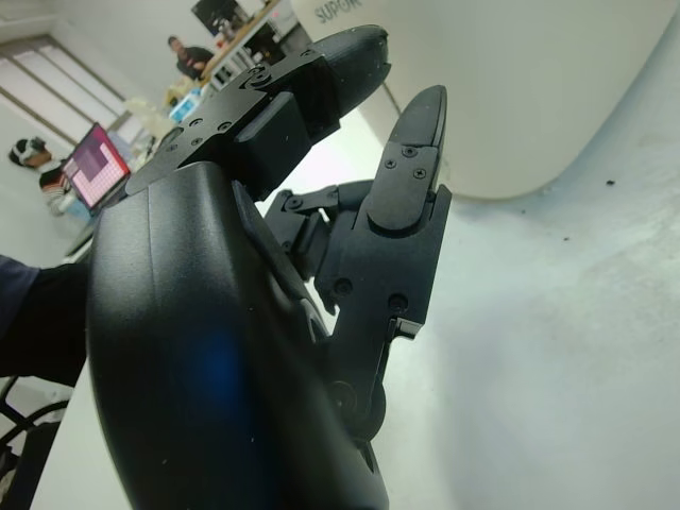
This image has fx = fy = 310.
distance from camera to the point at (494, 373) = 129 mm
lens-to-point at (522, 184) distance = 151 mm
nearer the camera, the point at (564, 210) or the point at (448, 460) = The point at (448, 460)
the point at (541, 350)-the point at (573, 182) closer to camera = The point at (541, 350)
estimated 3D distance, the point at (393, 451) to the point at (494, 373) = 54 mm
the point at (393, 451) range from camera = 136 mm
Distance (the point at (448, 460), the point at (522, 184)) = 125 mm
